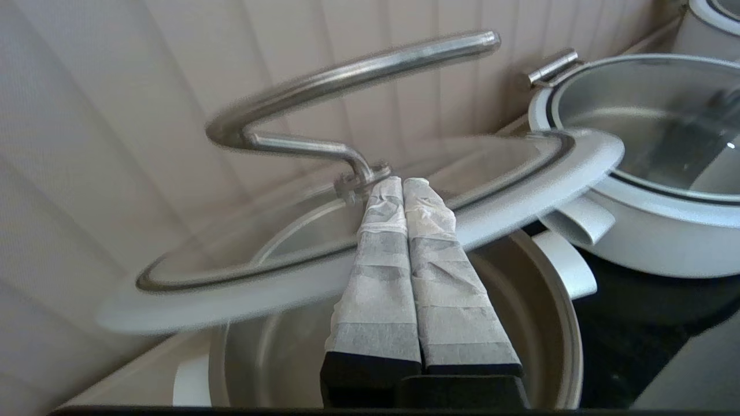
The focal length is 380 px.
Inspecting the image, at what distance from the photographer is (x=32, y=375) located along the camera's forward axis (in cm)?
40.6

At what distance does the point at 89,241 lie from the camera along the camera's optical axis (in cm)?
36.1

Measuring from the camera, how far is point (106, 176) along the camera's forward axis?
337mm

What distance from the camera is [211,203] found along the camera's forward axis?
0.42 metres

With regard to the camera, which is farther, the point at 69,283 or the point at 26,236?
the point at 69,283

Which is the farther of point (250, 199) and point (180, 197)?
point (250, 199)

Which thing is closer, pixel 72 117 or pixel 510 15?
pixel 72 117

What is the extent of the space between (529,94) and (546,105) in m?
0.15

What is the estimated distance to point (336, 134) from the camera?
454mm

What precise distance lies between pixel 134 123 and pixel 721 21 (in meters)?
0.89

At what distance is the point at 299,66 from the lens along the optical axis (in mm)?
380

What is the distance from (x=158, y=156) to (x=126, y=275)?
14.6 cm

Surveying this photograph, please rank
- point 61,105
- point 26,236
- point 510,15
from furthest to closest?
point 510,15 → point 26,236 → point 61,105

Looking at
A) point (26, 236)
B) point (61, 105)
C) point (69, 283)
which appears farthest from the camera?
point (69, 283)

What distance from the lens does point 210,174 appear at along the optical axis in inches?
15.56

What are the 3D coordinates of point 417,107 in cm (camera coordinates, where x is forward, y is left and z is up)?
(50.8, -6.3, 14.3)

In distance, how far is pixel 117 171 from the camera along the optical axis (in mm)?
339

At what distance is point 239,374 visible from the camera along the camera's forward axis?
13.62 inches

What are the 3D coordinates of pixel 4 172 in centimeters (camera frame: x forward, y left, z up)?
(29.2, 28.6, 3.2)

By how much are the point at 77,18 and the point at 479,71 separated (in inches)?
18.11

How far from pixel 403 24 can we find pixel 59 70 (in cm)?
32.3

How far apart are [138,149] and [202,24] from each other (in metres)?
0.13

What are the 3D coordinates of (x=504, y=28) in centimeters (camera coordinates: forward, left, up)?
(51.7, -18.6, 25.6)
